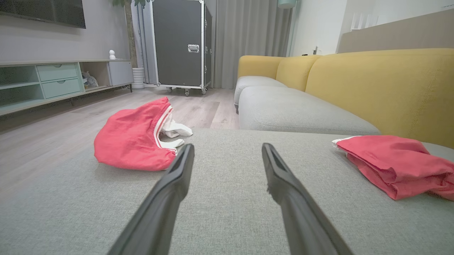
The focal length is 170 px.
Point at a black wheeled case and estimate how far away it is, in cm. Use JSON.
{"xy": [181, 44], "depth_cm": 245.1}
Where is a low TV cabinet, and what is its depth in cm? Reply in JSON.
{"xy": [53, 79], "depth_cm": 153.0}
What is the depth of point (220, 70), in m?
3.66
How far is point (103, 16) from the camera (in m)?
2.46
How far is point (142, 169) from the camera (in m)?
0.28
